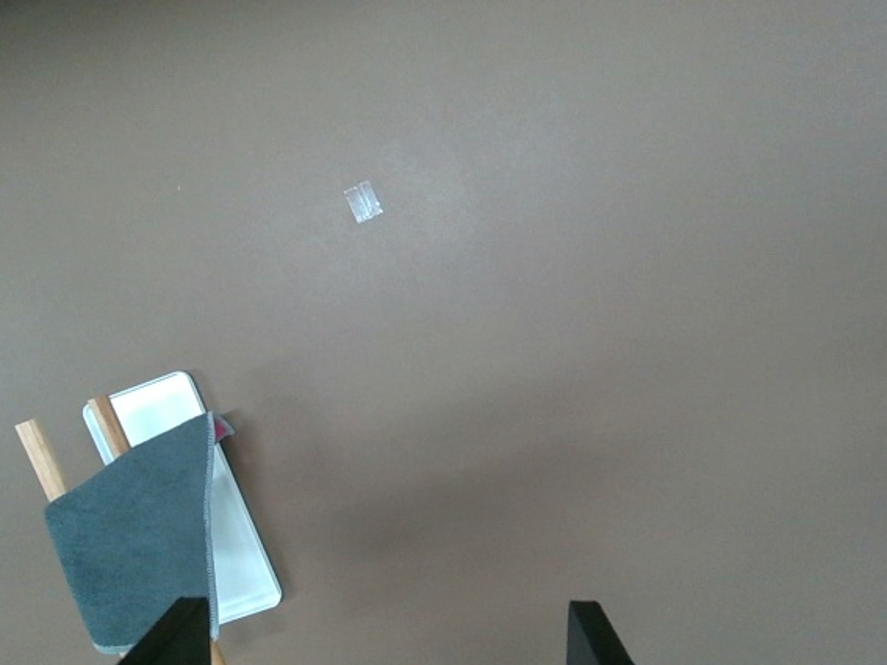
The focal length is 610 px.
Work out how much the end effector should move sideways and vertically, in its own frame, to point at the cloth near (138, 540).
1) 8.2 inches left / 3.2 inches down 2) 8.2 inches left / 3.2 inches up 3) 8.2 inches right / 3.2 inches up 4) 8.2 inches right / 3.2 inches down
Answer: 1) 8.2 inches left / 3.2 inches down
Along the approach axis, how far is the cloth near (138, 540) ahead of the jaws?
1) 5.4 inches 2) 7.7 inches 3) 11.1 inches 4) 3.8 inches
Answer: 3) 11.1 inches
